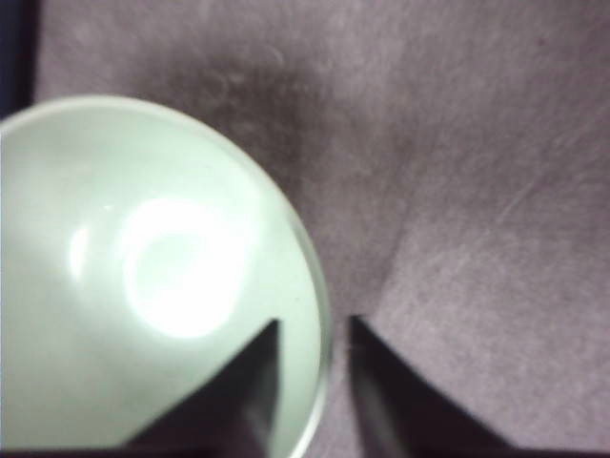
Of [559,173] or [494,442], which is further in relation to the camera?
[559,173]

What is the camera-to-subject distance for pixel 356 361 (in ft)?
0.332

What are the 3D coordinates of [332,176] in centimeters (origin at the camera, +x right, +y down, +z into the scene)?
(0.7, -2.0, 17.0)

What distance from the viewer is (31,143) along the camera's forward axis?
130mm

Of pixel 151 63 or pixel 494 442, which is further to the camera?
pixel 151 63

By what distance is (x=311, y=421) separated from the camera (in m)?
0.118

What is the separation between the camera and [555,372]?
16.5cm

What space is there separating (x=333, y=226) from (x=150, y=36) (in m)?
0.106

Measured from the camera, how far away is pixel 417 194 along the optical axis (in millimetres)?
166

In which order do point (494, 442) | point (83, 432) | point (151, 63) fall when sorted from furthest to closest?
point (151, 63)
point (83, 432)
point (494, 442)

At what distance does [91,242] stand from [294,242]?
86 millimetres

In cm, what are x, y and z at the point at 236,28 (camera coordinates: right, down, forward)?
(-3.0, -7.8, 16.9)

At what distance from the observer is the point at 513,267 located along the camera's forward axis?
6.43 inches

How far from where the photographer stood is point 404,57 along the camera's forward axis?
0.530ft

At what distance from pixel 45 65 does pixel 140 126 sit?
9.0 centimetres

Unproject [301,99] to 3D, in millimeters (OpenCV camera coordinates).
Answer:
(-4, -50, 168)

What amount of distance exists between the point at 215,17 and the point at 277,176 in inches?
2.62

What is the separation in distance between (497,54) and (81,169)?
0.497 ft

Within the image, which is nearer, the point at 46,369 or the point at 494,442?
the point at 494,442

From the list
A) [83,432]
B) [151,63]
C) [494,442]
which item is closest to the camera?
[494,442]

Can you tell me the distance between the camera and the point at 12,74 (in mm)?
177

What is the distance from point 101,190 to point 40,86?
6.5 centimetres

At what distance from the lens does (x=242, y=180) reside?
144 millimetres
